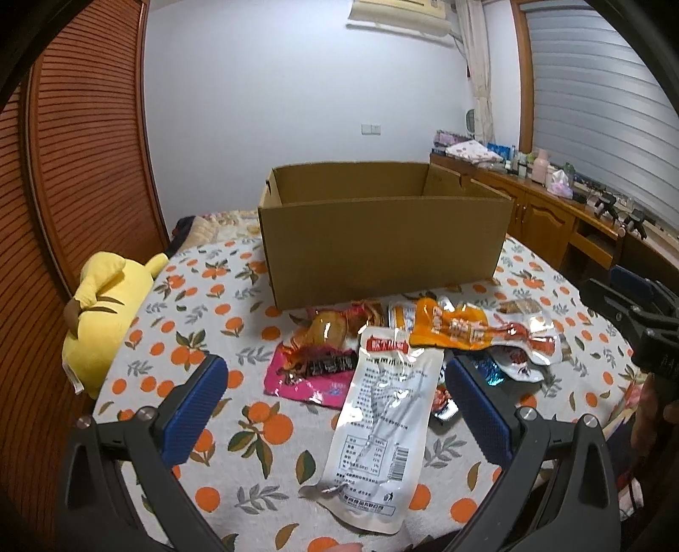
[request] Could you check if the orange-print bedspread seen at [238, 424] is closer to the camera than 400 millimeters? True or false? Write "N/A" for anything that's not in the picture.
[reply] true
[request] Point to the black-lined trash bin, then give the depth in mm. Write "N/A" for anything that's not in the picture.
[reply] N/A
[request] Is the camera more than 570 millimeters away from the surface at [509, 213]? True or false?
[reply] false
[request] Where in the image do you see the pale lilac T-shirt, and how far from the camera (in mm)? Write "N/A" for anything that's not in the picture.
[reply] N/A
[request] Find a pink packet and give the pixel. Write "N/A" for anything that's not in the picture.
[reply] [307, 381]
[request] What's the distance between the surface at [202, 357] and the long white pouch seen at [382, 424] in mm? Use a full sentence. Write "N/A" for anything that's not in the picture.
[reply] The vector from the surface at [202, 357] to the long white pouch seen at [382, 424] has a length of 183 millimeters.
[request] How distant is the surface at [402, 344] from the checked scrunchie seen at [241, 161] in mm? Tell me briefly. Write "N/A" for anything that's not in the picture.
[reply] N/A
